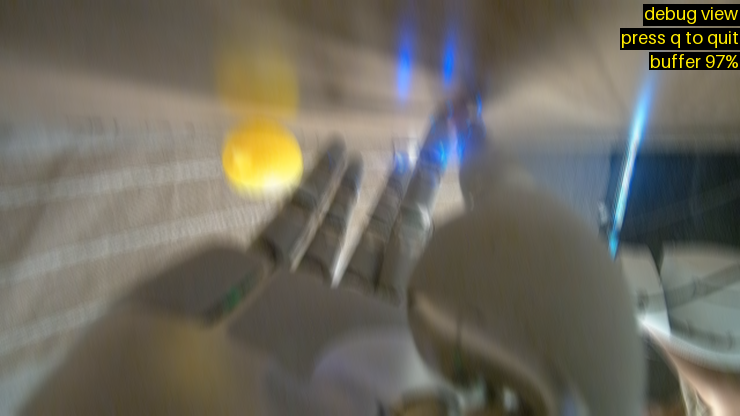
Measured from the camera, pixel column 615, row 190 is 134.8 centimetres away.
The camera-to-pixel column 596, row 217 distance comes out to 140.0 centimetres.
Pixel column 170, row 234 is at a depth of 51.6 centimetres.
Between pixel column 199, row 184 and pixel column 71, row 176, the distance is 17.4 centimetres.
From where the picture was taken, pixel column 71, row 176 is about 42.3 centimetres away.
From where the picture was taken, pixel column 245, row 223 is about 59.2 centimetres away.
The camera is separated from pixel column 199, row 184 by 52.9 centimetres.
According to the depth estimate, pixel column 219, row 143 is 53.8 centimetres from the camera.
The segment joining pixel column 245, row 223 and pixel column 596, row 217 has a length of 169.8 centimetres.
